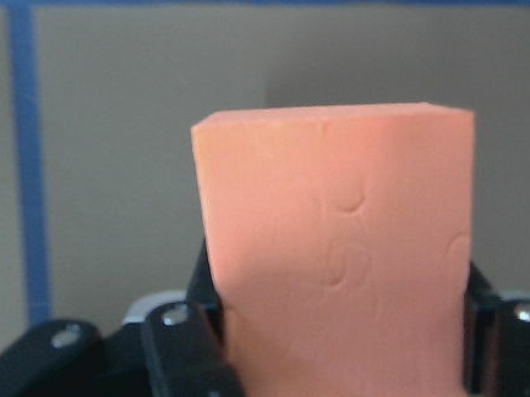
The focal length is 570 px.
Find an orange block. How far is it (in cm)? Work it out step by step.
Position in the image: (337, 207)
Edges: (211, 265), (469, 252)
Size in pixels = √((469 − 211)² + (265 − 252)²) = 258 px
Real size ≈ 5.6 cm
Distance from the camera = focal length × real size ÷ size in pixels = 570 × 5.6 ÷ 258 = 12.4 cm
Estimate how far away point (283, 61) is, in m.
0.226
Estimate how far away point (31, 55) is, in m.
0.223
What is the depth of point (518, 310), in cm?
11.0
